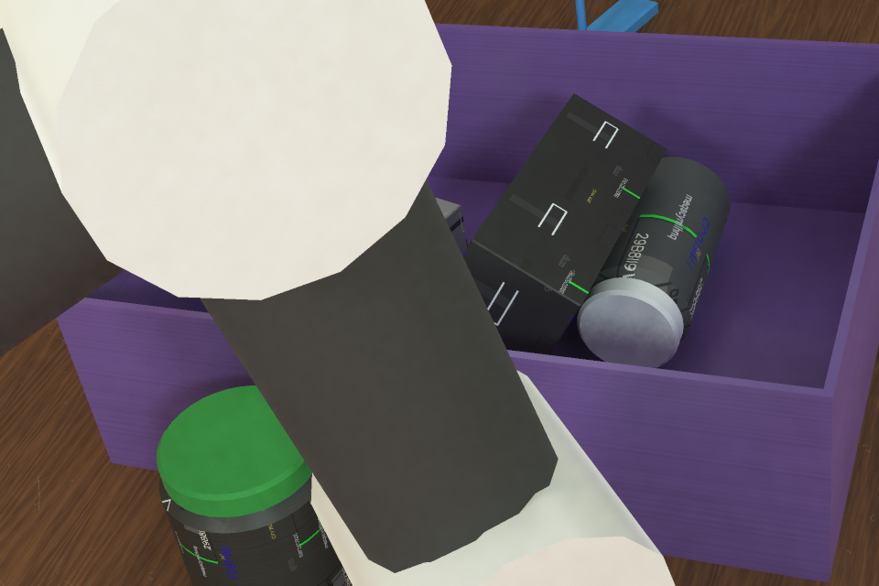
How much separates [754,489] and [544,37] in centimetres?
35.3

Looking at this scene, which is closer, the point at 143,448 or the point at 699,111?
the point at 143,448

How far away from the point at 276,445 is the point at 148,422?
14.6 cm

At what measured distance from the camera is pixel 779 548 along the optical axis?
733mm

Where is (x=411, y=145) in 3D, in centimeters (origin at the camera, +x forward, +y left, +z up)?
(39.6, 0.7, 3.8)

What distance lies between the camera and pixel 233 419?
0.738 meters

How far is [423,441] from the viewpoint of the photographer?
476 millimetres

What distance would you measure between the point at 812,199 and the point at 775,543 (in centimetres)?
29.7

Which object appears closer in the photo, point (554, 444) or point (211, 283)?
point (211, 283)

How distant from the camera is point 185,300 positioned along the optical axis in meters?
0.925

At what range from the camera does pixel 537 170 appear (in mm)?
818

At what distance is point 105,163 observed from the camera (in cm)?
36.5

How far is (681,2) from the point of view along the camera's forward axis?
1.201 meters

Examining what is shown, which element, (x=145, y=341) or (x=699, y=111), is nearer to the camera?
(x=145, y=341)

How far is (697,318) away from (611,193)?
0.111 metres

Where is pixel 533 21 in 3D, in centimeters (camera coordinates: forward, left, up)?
(121.0, -7.4, 21.3)

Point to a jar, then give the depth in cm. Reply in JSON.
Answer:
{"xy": [242, 497], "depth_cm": 69.8}

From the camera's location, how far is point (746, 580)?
2.441 ft
